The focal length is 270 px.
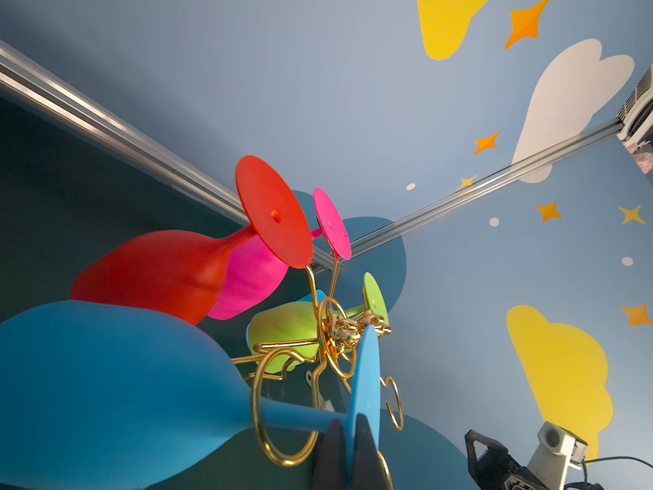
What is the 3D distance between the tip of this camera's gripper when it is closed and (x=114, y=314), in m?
0.095

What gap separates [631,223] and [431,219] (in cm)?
47.2

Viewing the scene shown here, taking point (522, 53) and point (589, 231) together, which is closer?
point (522, 53)

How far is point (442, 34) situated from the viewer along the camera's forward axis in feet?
1.355

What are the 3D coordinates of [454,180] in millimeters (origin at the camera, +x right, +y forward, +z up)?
(356, 755, 162)

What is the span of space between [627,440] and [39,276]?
1.066 m

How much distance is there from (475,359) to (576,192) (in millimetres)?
494

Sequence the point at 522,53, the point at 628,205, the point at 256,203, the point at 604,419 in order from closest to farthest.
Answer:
the point at 256,203
the point at 522,53
the point at 604,419
the point at 628,205

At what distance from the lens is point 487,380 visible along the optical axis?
67.6 centimetres

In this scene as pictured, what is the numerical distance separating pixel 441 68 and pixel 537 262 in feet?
1.781

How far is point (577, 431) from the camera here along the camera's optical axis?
0.569 m

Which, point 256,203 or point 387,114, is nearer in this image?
point 256,203

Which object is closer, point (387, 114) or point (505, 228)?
point (387, 114)

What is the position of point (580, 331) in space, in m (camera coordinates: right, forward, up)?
(0.627, 0.617, -0.198)

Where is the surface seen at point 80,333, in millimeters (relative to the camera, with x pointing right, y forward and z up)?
(-84, 99, -29)

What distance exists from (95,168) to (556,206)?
98.8 cm

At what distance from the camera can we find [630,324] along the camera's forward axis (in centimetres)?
58.0

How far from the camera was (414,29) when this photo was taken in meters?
0.400

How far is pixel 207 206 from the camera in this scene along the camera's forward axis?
1.970 feet

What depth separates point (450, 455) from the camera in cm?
66.7

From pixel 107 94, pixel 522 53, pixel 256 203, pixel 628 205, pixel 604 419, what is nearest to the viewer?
pixel 256 203

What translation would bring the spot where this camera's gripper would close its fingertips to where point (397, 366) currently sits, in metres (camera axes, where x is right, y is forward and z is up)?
(0.210, 0.701, -0.286)

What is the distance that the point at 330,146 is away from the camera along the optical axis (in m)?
0.549

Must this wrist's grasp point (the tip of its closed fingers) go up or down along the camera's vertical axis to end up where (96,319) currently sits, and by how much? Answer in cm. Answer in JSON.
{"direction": "up", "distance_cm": 3.4}

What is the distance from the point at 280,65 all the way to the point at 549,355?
820mm

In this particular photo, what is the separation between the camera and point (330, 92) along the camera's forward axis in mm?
453

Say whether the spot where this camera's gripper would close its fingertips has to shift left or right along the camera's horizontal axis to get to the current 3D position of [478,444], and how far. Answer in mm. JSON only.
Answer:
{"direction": "right", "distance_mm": 248}
